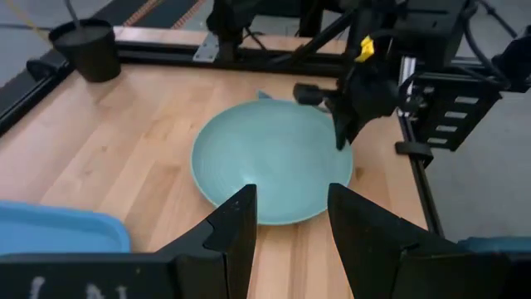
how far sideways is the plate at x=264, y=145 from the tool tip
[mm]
left: 18 millimeters
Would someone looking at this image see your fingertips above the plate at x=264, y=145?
no
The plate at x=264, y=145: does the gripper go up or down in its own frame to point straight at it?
down
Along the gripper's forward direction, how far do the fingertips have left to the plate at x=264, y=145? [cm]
roughly 33.7 centimeters
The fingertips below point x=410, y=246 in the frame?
no
